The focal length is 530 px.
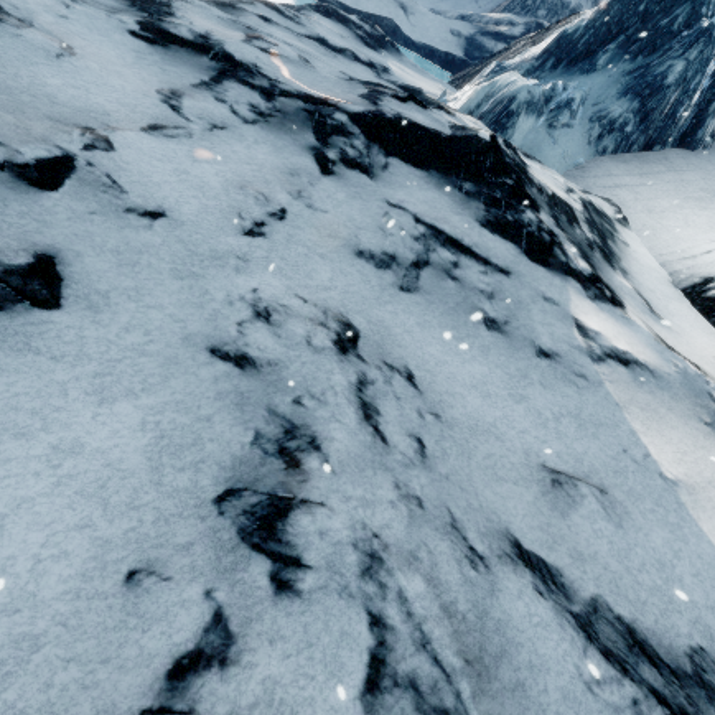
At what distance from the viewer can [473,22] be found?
145 feet

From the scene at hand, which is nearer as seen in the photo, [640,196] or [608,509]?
[608,509]

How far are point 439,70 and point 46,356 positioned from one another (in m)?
33.2

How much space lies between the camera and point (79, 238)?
4212 mm

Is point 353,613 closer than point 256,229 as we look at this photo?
Yes

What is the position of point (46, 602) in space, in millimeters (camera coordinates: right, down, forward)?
(-1485, 1161, 2441)

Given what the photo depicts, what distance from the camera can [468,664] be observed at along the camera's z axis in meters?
3.06

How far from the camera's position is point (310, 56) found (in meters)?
11.6

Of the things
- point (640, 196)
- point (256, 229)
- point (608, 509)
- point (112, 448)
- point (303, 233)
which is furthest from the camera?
point (640, 196)

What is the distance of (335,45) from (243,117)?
12.5 meters

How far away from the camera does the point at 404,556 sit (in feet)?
11.3

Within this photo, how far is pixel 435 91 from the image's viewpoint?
21.2 meters

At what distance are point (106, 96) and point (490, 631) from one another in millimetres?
7100

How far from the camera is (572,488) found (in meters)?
5.15

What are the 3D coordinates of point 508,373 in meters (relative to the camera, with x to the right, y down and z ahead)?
(1.74, 0.17, 6.40)

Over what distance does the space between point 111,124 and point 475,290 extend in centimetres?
504

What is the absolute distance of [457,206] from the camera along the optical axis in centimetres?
891

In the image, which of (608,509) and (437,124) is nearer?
(608,509)

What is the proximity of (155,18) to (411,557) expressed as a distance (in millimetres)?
10366

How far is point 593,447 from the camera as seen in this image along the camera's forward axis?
598 centimetres

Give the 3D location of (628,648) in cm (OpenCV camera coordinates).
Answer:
(180, 195, 379)

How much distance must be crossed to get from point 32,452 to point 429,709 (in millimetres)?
2561

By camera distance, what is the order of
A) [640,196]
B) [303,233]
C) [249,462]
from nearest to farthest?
[249,462]
[303,233]
[640,196]
